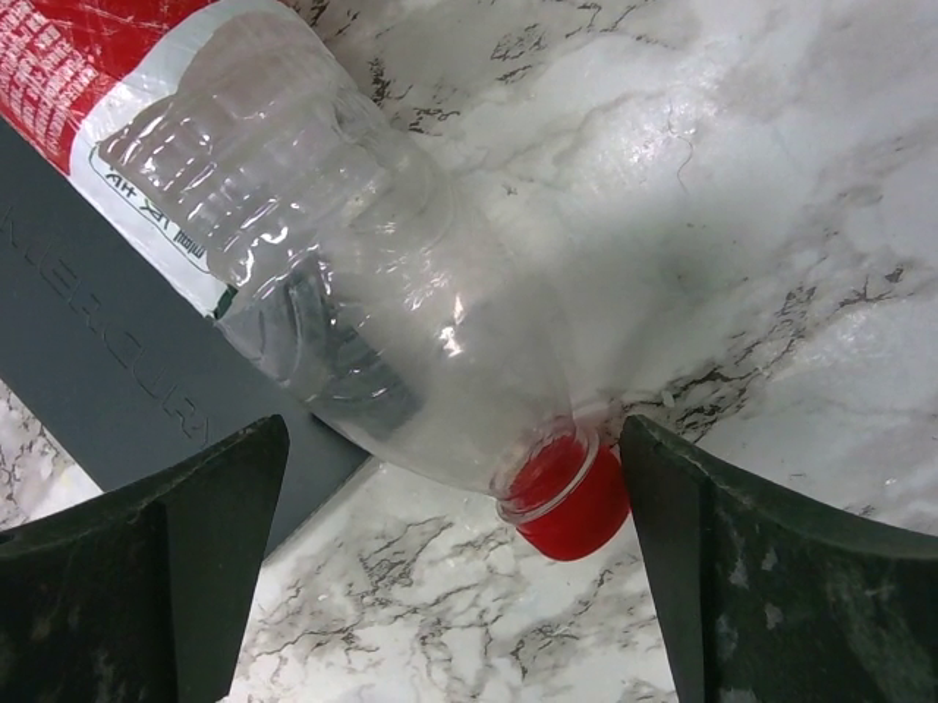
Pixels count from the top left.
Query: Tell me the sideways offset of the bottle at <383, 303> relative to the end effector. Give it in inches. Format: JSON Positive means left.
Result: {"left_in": 0.5}
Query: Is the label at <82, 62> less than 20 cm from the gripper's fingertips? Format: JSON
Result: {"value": true}
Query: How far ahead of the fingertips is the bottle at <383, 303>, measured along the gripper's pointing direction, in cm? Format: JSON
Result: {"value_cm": 0.8}
